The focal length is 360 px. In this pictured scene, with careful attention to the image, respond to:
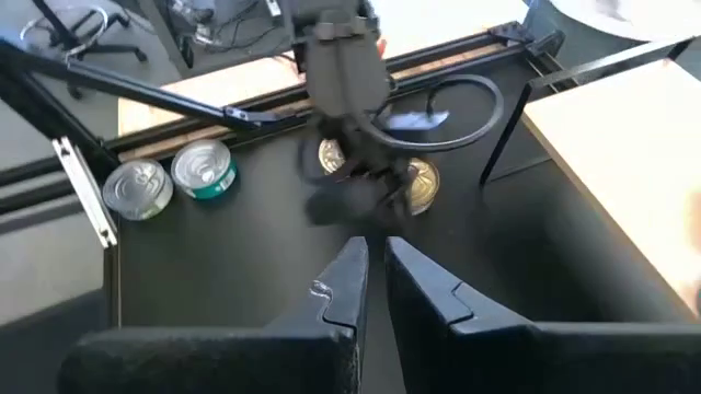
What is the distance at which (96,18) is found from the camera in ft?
6.570

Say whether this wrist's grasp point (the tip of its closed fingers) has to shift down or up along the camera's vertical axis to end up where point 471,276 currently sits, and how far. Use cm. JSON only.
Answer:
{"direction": "down", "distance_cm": 8.1}

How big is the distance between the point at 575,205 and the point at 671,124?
151mm

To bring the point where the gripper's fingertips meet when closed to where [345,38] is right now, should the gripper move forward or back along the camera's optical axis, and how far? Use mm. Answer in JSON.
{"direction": "forward", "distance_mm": 159}

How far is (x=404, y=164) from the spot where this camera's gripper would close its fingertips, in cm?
25.3

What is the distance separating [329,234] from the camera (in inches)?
19.05

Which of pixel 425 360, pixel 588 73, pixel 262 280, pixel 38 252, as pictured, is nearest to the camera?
pixel 425 360

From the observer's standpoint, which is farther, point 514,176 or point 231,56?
point 231,56

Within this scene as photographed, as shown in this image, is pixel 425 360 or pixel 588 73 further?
pixel 588 73

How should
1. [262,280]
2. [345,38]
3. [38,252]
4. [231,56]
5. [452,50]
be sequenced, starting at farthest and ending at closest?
[231,56], [38,252], [452,50], [262,280], [345,38]

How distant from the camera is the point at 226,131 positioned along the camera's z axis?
571mm

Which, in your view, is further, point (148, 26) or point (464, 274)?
point (148, 26)

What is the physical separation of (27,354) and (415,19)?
1.599 metres

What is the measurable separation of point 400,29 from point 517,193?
412mm

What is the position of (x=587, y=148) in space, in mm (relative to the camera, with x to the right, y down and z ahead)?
(239, -48, 355)

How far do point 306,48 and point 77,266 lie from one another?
60.92 inches

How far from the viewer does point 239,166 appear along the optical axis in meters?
0.554

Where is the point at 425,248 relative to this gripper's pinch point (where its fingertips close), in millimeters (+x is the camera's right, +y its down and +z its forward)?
(88, 50, 357)

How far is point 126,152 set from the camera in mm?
566

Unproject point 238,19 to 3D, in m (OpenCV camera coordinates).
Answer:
(-0.624, -0.989, 1.976)

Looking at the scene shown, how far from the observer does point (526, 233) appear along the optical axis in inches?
18.43

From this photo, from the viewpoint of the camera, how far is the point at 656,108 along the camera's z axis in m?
0.373

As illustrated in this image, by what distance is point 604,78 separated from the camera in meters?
0.411

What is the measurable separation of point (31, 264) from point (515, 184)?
1.770m

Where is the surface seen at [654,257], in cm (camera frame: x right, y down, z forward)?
(25.4, 5.1, 29.4)

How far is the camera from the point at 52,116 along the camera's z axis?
1.411 ft

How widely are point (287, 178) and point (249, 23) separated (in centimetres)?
175.5
